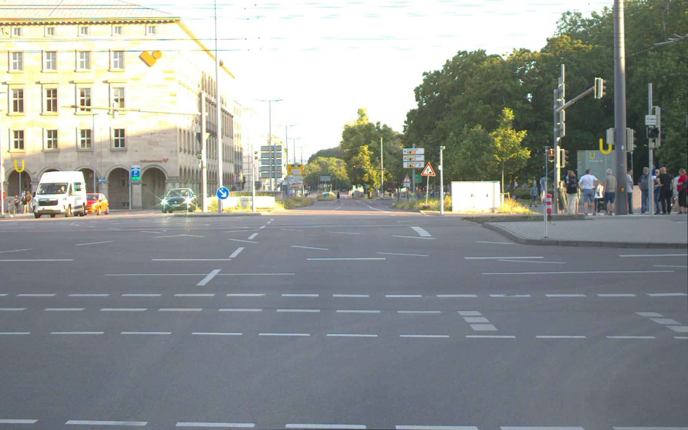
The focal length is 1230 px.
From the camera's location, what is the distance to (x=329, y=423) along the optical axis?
805 cm

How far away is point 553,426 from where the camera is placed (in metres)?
8.05

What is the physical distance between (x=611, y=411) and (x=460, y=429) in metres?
1.31

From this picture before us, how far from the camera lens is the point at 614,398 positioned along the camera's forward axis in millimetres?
9169

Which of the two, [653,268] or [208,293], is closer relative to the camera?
[208,293]

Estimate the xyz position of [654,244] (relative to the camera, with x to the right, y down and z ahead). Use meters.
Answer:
(6.24, 0.68, 24.49)

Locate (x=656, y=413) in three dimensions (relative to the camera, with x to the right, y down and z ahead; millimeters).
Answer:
(2207, 1412, 8601)

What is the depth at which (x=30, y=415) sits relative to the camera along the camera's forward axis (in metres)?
8.27

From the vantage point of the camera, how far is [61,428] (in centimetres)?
788

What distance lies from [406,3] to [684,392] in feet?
90.3

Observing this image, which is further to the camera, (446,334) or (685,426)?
(446,334)

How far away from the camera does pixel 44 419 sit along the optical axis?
7.98 meters

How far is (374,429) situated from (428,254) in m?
16.1

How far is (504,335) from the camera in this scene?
12.5 metres

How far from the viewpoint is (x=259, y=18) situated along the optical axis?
3878cm

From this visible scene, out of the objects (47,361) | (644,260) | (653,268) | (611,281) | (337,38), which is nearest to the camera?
(47,361)

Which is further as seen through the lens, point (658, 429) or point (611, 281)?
point (611, 281)

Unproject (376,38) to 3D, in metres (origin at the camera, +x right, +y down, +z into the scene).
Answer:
(1.01, -5.05, 36.19)

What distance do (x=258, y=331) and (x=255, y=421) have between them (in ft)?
15.1

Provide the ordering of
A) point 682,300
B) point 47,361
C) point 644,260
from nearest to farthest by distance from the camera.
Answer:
point 47,361
point 682,300
point 644,260

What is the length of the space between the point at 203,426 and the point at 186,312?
6704mm

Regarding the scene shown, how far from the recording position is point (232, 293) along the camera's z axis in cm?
1672

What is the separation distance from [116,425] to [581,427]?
3.02 meters
